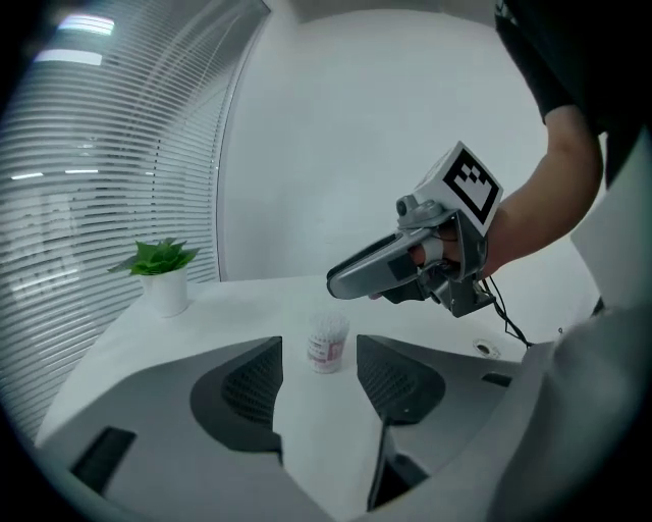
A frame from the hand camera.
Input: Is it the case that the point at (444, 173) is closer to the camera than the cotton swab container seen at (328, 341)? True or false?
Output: true
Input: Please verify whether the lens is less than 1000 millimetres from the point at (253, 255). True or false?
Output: true
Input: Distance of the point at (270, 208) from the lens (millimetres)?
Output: 745 millimetres
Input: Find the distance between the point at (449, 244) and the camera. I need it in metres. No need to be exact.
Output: 0.11 metres
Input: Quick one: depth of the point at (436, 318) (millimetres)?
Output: 320 millimetres
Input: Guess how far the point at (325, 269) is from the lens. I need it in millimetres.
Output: 737 millimetres
